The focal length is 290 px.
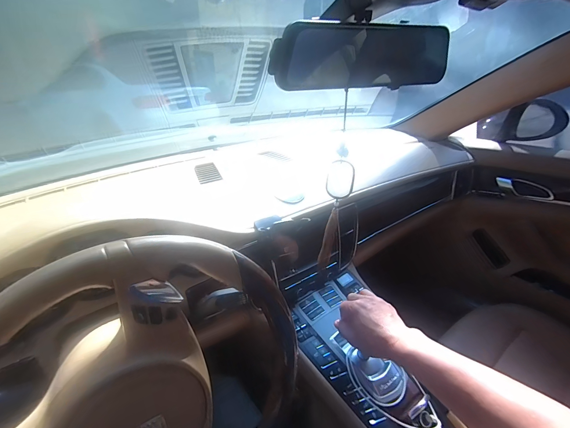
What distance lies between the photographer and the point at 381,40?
37.1 cm

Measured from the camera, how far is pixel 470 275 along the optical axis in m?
1.095

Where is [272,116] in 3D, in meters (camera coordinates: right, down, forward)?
(-0.041, -0.320, 0.962)

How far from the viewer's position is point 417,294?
1.190 meters

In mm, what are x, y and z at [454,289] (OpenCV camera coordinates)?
(655, 290, 1138)

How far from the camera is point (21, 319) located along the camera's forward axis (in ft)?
0.767

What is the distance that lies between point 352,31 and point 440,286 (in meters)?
1.096

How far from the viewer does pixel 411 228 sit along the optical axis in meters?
1.181

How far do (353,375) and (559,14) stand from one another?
2.923 ft

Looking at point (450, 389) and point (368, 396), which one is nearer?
point (450, 389)

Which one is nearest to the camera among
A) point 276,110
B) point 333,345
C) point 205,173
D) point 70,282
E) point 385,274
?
point 70,282

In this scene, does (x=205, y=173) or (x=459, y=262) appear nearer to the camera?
(x=205, y=173)

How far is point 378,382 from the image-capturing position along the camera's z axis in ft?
1.846

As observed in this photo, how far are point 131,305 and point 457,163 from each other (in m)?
1.048

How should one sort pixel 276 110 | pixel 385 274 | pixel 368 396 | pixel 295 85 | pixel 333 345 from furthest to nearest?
pixel 385 274
pixel 276 110
pixel 333 345
pixel 368 396
pixel 295 85

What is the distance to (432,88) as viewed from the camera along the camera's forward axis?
1.051 metres

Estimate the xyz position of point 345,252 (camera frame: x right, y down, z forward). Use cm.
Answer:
(14.9, 9.4, 72.4)

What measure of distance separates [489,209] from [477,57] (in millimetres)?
472

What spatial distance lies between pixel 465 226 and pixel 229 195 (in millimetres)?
873

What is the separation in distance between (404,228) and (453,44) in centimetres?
64.9

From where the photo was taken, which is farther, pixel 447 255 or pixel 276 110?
pixel 447 255

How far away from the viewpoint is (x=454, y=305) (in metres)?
1.130

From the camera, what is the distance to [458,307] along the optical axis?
1118 millimetres
